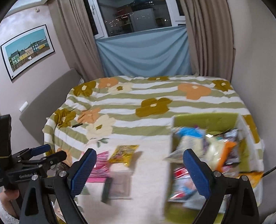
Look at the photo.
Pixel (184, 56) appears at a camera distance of 122.4 cm.
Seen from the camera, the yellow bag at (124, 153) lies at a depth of 34.8 cm.
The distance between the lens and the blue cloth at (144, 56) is 135.6 cm.
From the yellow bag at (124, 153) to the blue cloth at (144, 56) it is 133.3 cm.
